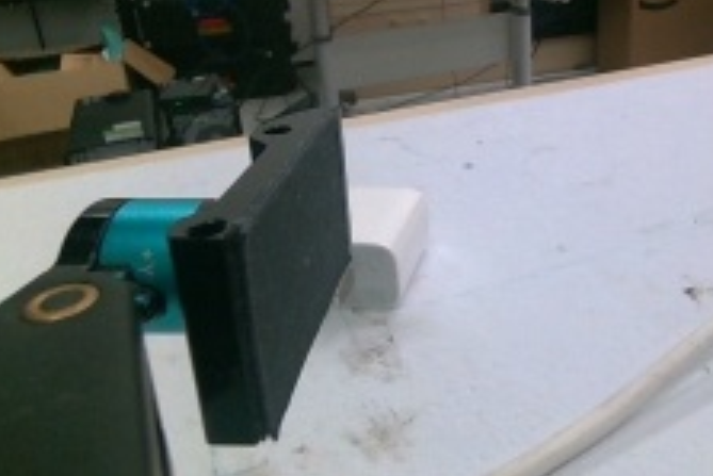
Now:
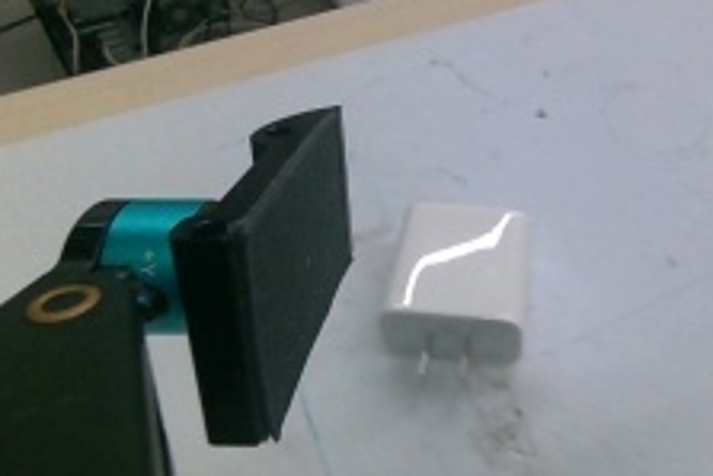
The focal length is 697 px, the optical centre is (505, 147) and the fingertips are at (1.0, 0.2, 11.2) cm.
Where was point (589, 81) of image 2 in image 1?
[517, 145]
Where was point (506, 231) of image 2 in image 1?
[403, 204]
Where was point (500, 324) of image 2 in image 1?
[379, 251]
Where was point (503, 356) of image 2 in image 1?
[383, 295]
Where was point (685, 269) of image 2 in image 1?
[572, 253]
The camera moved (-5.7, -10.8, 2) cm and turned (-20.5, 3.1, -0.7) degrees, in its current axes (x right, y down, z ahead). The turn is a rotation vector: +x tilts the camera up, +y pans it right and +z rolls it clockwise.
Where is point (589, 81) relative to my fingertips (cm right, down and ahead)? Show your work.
Match in image 1: (517, 145)
Lens distortion: small
With the camera's turn undone = (517, 145) rotated by (20.5, -3.1, 0.7) degrees = (480, -116)
Parallax in y = -116 − 81 = -197 px
Pixels from centre = -116 − 147 = -263 px
Depth = (focal length × move down − pixels from centre × move ahead) / parallax = (697 × (-10.8) − (-263) × 2) / (-197) = (-7527.6 − (-526)) / (-197) = -7001.6 / (-197) = 35.5 cm
Right of the camera = (x − centre x) × depth / focal length = (589 − 505) × 35.5 / 697 = 4.3 cm
Down from the camera = (y − centre y) × depth / focal length = (81 − 147) × 35.5 / 697 = -3.4 cm
From the fingertips = (right, down, depth) − fingertips = (4.3, -3.4, 35.5) − (1.0, 0.2, 11.2) = (3.3, -3.6, 24.3) cm
Is that point where the fingertips would close? no
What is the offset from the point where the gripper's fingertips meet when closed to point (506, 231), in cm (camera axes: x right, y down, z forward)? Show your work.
Match in image 1: (403, 204)
Lens distortion: small
With the camera's turn undone = (403, 204) rotated by (20.5, -3.1, 0.7) degrees = (360, -53)
Parallax in y = -53 − 231 = -284 px
Pixels from centre = -53 − 147 = -200 px
Depth = (focal length × move down − pixels from centre × move ahead) / parallax = (697 × (-10.8) − (-200) × 2) / (-284) = (-7527.6 − (-400)) / (-284) = -7127.6 / (-284) = 25.1 cm
Right of the camera = (x − centre x) × depth / focal length = (506 − 505) × 25.1 / 697 = 0.0 cm
Down from the camera = (y − centre y) × depth / focal length = (231 − 147) × 25.1 / 697 = 3.0 cm
From the fingertips = (right, down, depth) − fingertips = (0.0, 3.0, 25.1) − (1.0, 0.2, 11.2) = (-1.0, 2.8, 13.9) cm
Is that point where the fingertips would close? no
